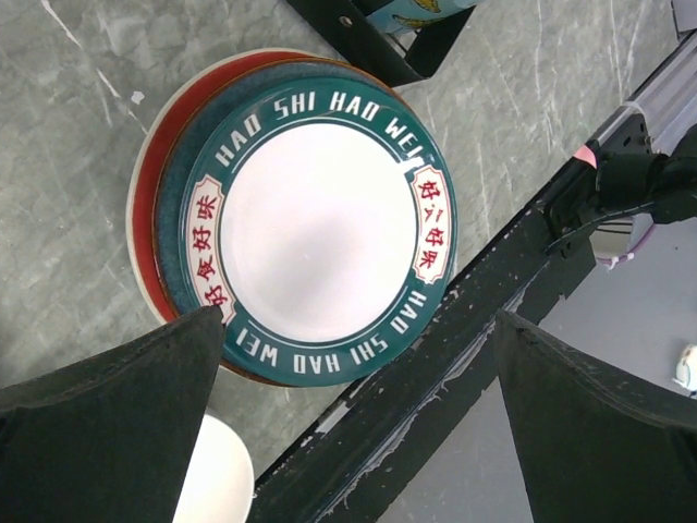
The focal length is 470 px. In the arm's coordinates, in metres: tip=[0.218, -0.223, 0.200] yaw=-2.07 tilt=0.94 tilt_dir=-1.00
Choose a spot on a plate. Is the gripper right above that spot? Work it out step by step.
Plate: at (310, 228)
Going straight down, the gripper lands at: (219, 270)
Error right in the image ≈ 0.063 m
Error up in the image ≈ 0.025 m
Image right, in the arm's axes = (cos(yaw), sin(yaw)) = (cos(-2.07), sin(-2.07)) = (-0.479, -0.878)
Image up, in the arm's axes = (-sin(yaw), cos(yaw)) = (0.878, -0.479)
Move = error right × image right + error up × image up = 0.063 × (-0.479, -0.878) + 0.025 × (0.878, -0.479) = (-0.008, -0.067) m
Goal = tip + move = (0.218, -0.223) + (-0.008, -0.067) = (0.210, -0.290) m
Distance to move = √((-0.008)² + (-0.067)²) = 0.067 m
Lined up (within 0.02 m)? 0.067 ≥ 0.02, so no
